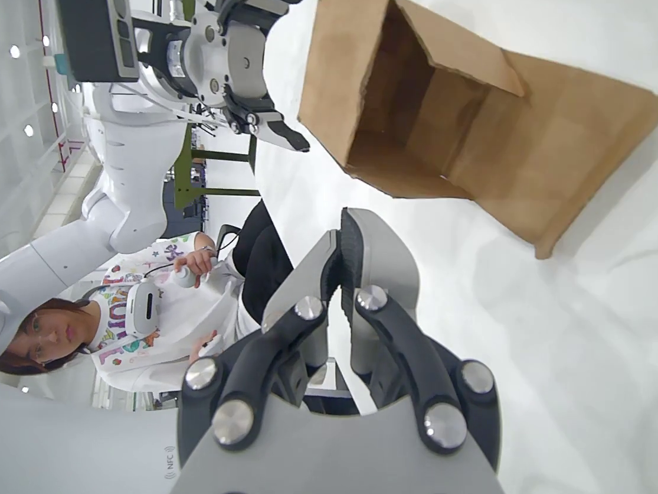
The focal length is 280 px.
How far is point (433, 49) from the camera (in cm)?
11.2
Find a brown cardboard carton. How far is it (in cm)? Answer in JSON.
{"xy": [413, 102], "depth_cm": 21.0}
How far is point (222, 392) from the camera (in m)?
0.06
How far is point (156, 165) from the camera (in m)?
0.39
